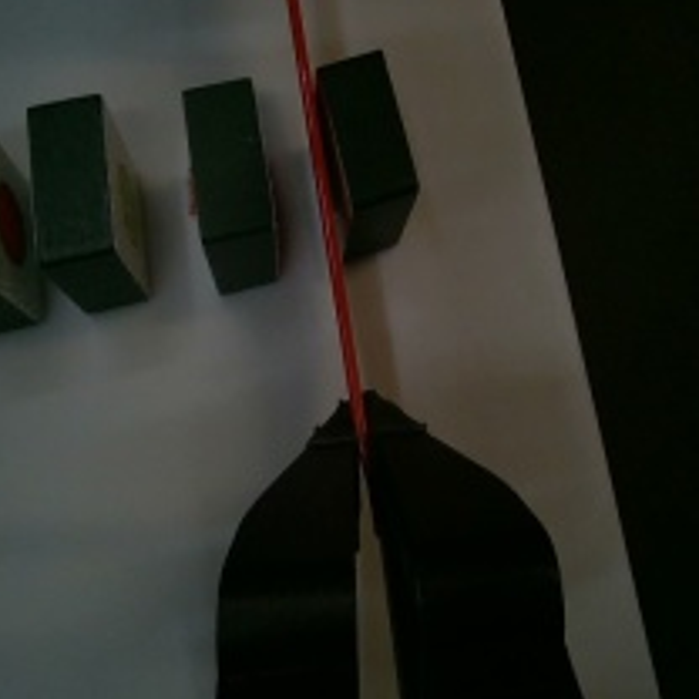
[request] I'd like the distance from the camera to the point at (287, 418). [cm]
[reply] roughly 16.7 cm
[request] What's the distance between the point at (378, 643) and the point at (72, 11)? [cm]
[reply] roughly 19.2 cm
[request] Camera-to-point at (593, 105) range? [cm]
[reply] roughly 20.0 cm
[request] Looking at this photo, what's the depth of the point at (162, 391)? [cm]
[reply] roughly 16.4 cm
[request] Check whether the distance from the camera to the point at (72, 11) is below 8 cm. (Y/N)
[reply] N
[request] Camera-to-point at (378, 643) range? [cm]
[reply] roughly 15.7 cm
